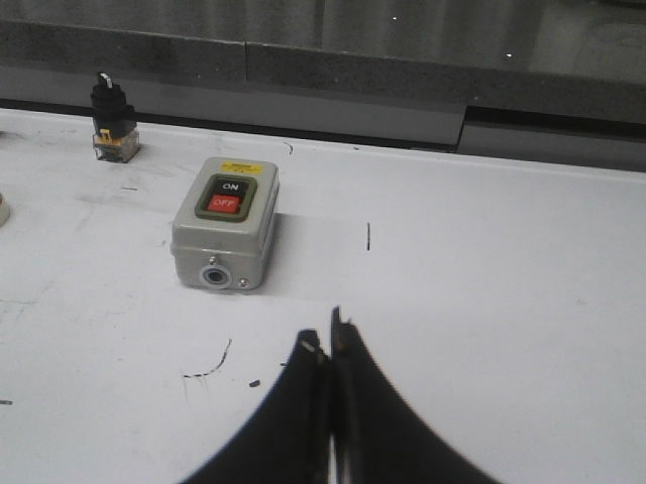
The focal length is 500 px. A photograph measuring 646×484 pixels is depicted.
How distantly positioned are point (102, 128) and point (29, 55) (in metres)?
0.141

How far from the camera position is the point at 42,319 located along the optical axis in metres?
0.302

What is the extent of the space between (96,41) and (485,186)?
39.6 centimetres

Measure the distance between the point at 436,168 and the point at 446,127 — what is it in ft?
0.174

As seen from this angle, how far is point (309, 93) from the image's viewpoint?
50.6 centimetres

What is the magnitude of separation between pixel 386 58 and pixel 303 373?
1.390 ft

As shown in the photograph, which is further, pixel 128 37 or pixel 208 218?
pixel 128 37

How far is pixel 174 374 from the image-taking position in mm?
277

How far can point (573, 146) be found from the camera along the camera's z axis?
51.9cm

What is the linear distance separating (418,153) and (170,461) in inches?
14.97

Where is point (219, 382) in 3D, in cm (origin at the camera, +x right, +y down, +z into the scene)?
(-5.5, 8.4, 27.5)

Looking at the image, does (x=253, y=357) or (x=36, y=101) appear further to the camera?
(x=36, y=101)

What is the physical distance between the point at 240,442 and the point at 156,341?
244 mm

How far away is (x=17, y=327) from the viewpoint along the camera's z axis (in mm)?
296

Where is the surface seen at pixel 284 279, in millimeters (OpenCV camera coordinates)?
(-25, 35, 348)

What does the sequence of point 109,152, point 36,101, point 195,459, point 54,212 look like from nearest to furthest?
point 195,459 → point 54,212 → point 109,152 → point 36,101

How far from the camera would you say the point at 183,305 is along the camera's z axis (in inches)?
12.61

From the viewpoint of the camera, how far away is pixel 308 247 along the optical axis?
0.380 metres

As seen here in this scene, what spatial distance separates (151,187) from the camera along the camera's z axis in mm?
430

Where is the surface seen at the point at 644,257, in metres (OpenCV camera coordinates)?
(0.259, 0.022, 0.401)

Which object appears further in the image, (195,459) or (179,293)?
(179,293)

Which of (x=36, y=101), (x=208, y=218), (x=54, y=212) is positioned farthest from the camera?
(x=36, y=101)

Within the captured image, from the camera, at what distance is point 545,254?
394 mm
